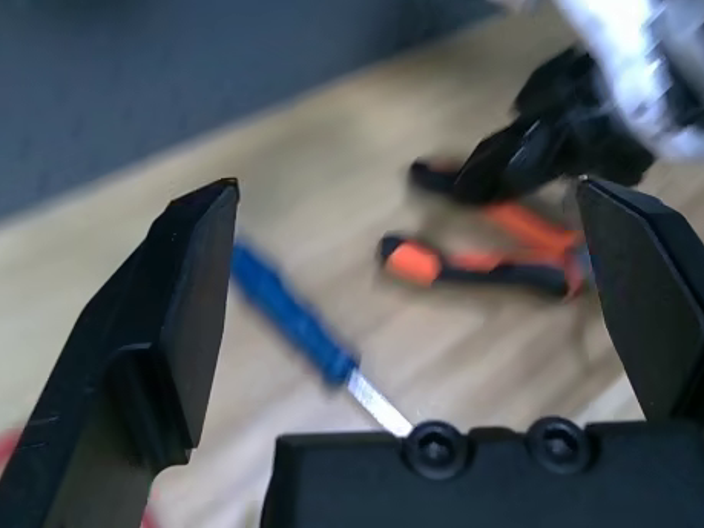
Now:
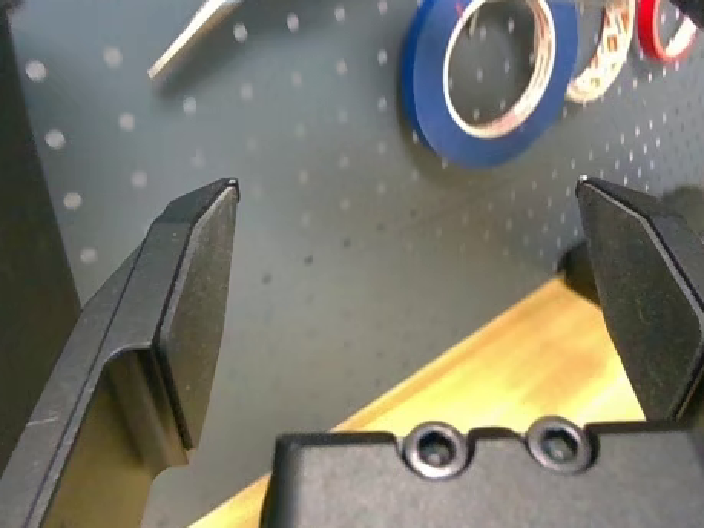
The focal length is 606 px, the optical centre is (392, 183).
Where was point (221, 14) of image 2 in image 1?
out of view
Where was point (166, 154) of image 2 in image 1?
out of view
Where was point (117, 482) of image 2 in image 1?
on the gripper
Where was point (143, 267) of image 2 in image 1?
on the gripper
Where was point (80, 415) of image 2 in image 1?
on the gripper
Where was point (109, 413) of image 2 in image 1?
on the gripper
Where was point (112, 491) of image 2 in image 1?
on the gripper
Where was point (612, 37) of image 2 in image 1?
out of view
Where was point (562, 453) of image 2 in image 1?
on the gripper
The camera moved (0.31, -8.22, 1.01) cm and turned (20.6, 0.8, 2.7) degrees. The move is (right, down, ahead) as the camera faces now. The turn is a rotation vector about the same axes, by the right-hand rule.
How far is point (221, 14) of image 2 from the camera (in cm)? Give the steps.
Match in image 1: out of view, so can't triangulate
Depth by eye ≈ 22.0 cm
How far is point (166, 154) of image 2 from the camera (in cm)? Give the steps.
Match in image 1: out of view, so can't triangulate
Depth by eye ≈ 22.7 cm
